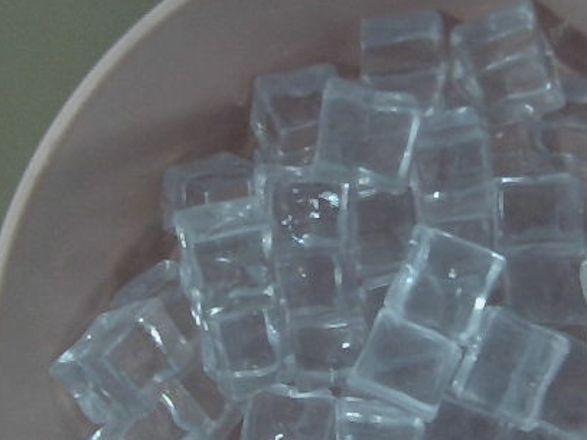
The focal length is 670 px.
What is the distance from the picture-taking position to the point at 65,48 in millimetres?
254

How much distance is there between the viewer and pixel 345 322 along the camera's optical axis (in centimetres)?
17.6

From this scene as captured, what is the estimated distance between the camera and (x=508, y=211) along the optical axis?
168 mm

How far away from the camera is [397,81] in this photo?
17.2 cm

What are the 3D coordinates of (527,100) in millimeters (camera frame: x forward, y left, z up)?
(167, -59, 30)

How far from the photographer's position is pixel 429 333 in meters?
0.16

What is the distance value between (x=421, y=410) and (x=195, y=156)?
3.55 inches

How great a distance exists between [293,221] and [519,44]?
0.234 ft

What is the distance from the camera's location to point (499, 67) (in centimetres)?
16.7

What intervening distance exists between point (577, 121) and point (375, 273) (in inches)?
2.54

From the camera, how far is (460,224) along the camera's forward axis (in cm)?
16.8

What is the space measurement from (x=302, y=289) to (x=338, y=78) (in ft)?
0.18

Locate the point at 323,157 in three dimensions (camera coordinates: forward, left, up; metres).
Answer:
(0.169, -0.008, 0.016)

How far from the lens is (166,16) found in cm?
14.5

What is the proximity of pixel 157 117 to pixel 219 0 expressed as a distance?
0.03 meters

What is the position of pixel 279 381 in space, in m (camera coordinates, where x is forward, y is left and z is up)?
(0.174, 0.004, -0.042)

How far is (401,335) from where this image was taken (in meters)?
0.16

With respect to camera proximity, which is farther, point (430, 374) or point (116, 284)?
point (116, 284)
